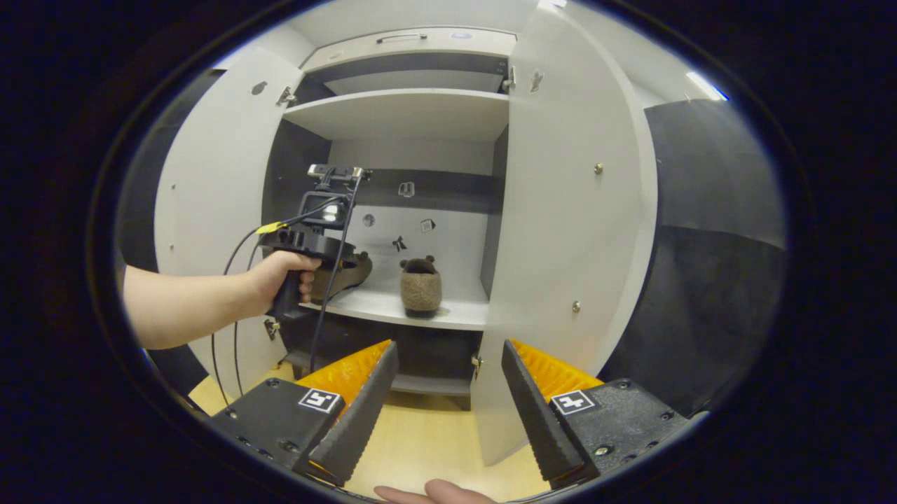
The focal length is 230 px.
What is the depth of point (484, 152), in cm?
57.1
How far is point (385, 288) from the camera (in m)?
0.500
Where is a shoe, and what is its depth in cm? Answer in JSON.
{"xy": [422, 281], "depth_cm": 36.1}
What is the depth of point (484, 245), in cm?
61.5
